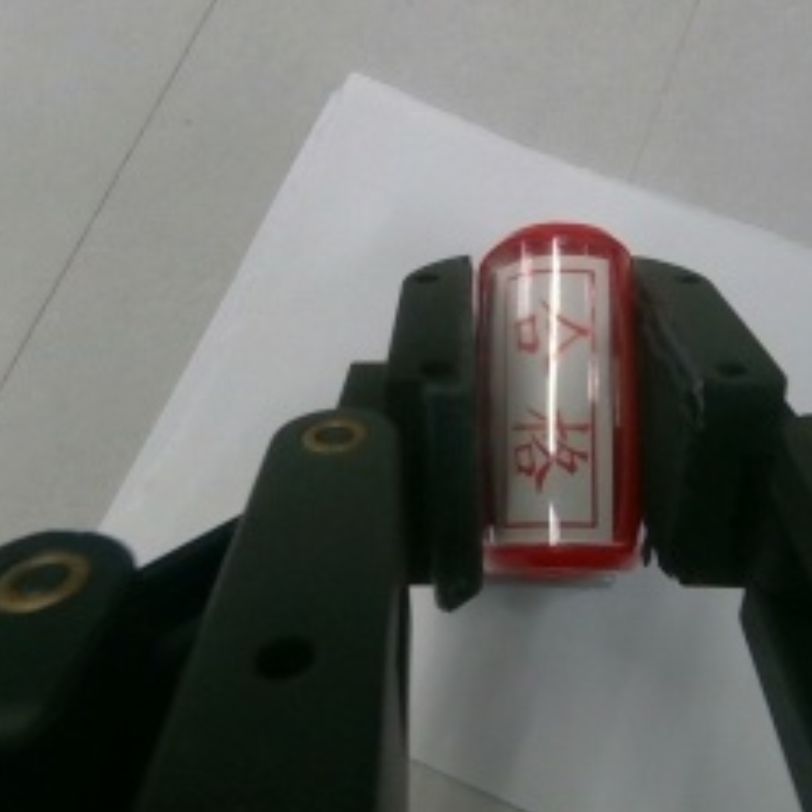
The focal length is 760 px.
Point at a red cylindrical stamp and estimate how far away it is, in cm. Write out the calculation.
Location: (554, 334)
Edges: (551, 225), (566, 574)
Size in the image = √((566 - 551)² + (574 - 225)²) = 349 px
True size ≈ 4.8 cm
Depth = focal length × true size / size in the image = 760 × 4.8 / 349 = 10.5 cm
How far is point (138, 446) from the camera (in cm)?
13.1
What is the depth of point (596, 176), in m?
0.14
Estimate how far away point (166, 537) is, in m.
0.13
